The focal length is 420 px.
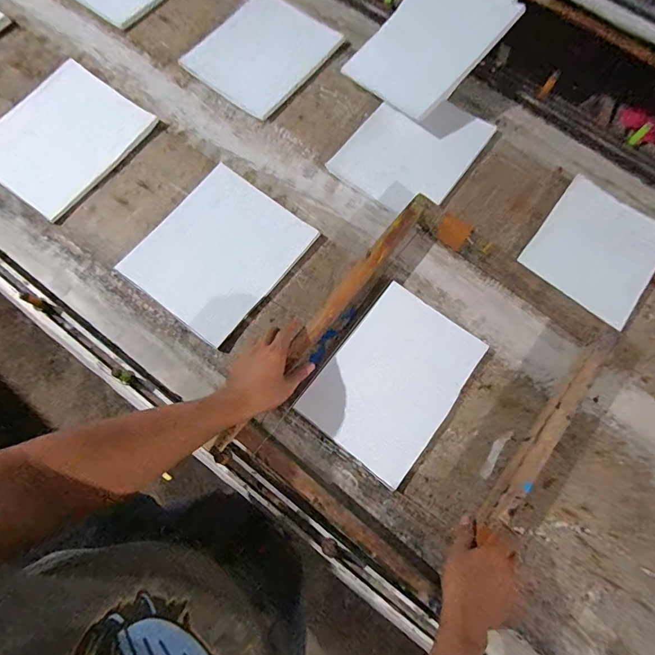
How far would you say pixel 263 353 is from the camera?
1.885 feet

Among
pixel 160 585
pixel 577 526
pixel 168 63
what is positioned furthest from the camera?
pixel 168 63

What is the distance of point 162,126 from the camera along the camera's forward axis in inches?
30.34

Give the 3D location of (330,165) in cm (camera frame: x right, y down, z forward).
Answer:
(0.5, -29.9, 76.3)

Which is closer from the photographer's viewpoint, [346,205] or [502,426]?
[502,426]

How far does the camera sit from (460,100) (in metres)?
0.795

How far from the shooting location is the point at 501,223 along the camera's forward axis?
0.759 metres

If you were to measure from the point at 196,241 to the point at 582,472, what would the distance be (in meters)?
0.722

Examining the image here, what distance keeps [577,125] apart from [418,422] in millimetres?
656

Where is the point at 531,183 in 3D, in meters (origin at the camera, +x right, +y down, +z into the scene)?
(0.380, -0.270, 0.781)

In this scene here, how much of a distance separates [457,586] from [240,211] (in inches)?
25.11

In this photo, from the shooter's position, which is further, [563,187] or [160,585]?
[563,187]

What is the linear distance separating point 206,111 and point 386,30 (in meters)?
0.385

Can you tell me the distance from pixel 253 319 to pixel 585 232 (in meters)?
0.589

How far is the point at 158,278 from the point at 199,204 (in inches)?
5.77

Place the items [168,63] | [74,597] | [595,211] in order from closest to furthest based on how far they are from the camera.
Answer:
[74,597]
[595,211]
[168,63]

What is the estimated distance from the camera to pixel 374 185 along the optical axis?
2.509 ft

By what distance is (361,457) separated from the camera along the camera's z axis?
2.082 ft

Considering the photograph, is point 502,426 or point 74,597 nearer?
point 74,597

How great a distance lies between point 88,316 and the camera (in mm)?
668

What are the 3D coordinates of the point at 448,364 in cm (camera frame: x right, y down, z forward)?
(19.5, 6.0, 67.8)

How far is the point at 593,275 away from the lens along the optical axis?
0.710 metres

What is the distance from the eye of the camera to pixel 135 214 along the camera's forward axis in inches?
28.74
